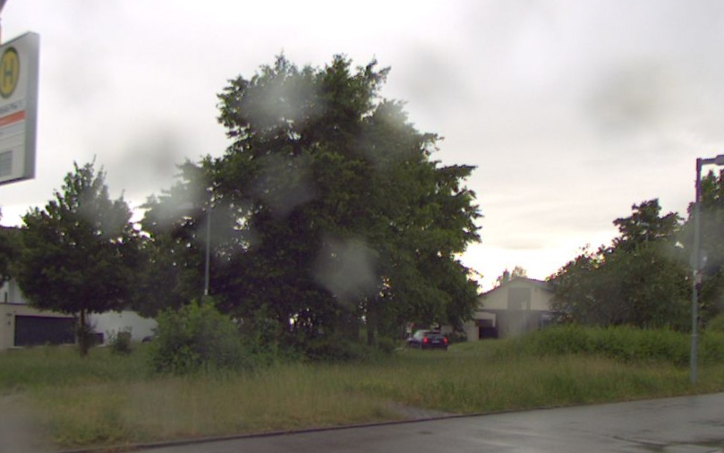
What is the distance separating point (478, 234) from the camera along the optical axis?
36.4 meters

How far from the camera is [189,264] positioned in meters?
22.1

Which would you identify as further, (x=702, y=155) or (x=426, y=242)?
(x=426, y=242)

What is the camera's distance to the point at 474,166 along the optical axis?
34154mm

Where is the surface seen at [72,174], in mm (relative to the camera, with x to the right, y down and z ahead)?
(-10852, -1934, 32707)

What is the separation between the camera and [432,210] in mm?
30267

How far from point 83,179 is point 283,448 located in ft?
85.2

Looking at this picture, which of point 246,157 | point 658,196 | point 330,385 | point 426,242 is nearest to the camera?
point 330,385

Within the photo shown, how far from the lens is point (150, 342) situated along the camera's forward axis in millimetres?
15571

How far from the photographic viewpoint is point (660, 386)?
16753mm

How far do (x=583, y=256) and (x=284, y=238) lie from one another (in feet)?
27.5

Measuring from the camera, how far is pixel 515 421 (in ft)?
38.1

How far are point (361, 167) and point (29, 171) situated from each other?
1504 centimetres

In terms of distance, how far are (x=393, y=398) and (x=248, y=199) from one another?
1168 cm

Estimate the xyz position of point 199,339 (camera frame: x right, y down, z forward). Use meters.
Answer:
(-2.88, 1.91, 15.39)

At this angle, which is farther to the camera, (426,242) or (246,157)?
(426,242)

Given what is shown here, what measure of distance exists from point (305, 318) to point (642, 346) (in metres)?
7.85

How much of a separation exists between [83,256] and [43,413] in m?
23.6

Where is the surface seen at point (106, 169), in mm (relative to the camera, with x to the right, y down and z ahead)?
(-9641, -2085, 32935)

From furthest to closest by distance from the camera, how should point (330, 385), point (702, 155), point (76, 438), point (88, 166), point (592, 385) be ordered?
1. point (88, 166)
2. point (702, 155)
3. point (592, 385)
4. point (330, 385)
5. point (76, 438)

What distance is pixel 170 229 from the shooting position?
69.2 ft

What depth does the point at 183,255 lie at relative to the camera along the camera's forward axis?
73.1ft

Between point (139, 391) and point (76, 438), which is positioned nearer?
point (76, 438)
